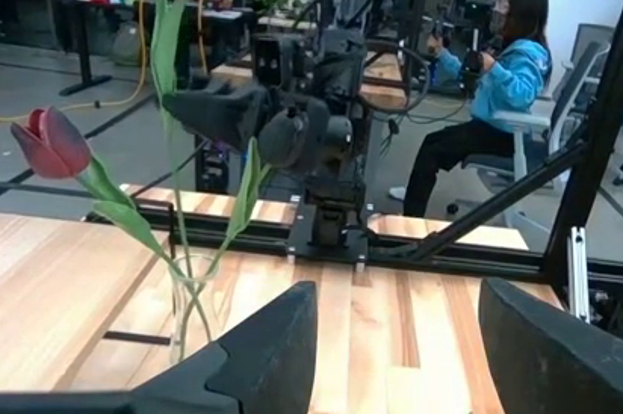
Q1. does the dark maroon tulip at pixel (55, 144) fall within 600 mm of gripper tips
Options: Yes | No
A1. Yes

